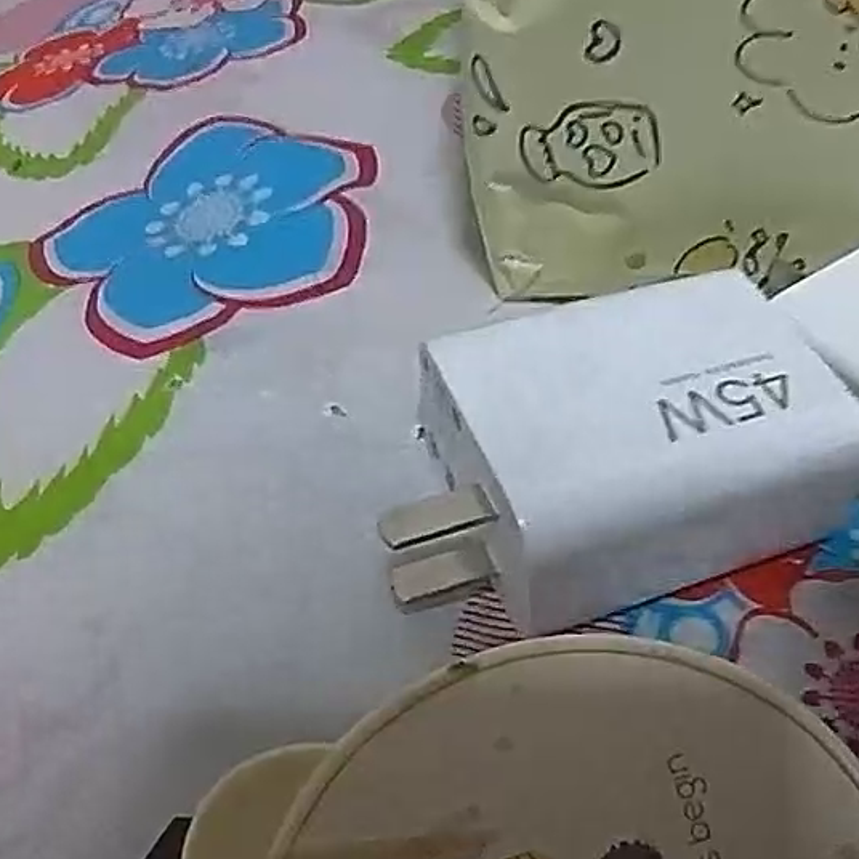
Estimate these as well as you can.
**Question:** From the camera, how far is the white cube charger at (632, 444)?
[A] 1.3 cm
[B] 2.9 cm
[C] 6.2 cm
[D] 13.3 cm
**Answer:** D

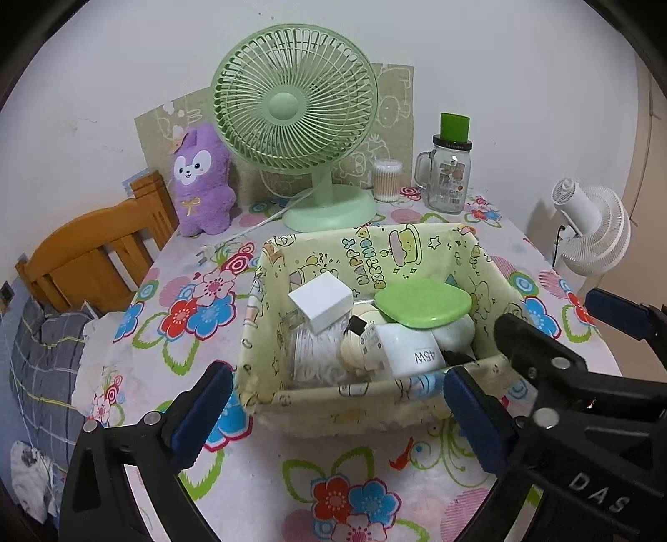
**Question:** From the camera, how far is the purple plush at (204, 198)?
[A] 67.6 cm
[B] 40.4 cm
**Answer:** B

